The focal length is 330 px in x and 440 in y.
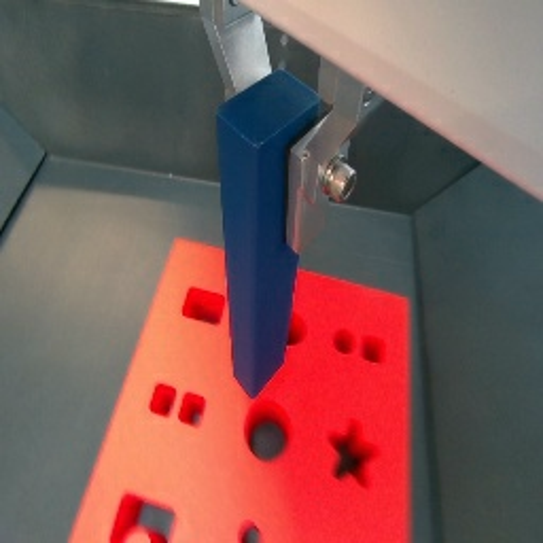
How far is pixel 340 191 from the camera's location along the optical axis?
0.375ft

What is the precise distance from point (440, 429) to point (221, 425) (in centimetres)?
19.8

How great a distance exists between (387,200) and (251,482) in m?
0.29

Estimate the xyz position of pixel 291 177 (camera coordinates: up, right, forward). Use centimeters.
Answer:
(2.5, 0.9, 11.9)

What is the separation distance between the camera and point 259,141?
0.11 metres

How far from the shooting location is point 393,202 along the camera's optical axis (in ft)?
1.34

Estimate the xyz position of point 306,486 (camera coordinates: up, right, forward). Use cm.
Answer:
(-11.9, 3.0, 24.3)

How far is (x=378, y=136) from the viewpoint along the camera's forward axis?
1.211 feet

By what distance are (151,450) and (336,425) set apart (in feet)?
0.47

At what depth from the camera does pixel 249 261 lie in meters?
0.14

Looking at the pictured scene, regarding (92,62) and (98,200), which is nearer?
(92,62)

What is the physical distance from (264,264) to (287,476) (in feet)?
0.51

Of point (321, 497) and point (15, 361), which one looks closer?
point (321, 497)

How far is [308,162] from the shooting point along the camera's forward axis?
0.371ft

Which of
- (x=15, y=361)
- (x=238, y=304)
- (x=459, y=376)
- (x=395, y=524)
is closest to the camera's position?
(x=238, y=304)

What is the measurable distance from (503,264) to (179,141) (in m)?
0.36

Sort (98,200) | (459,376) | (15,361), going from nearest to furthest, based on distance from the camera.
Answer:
(459,376) < (15,361) < (98,200)

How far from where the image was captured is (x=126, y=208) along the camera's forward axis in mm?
412

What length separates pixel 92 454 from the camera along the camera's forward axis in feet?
0.97

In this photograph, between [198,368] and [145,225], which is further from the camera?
[145,225]

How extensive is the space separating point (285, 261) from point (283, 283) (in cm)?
1.3

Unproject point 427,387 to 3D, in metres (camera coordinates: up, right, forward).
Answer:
(-0.085, 0.159, 0.323)

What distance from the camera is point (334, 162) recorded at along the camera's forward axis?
0.12 metres
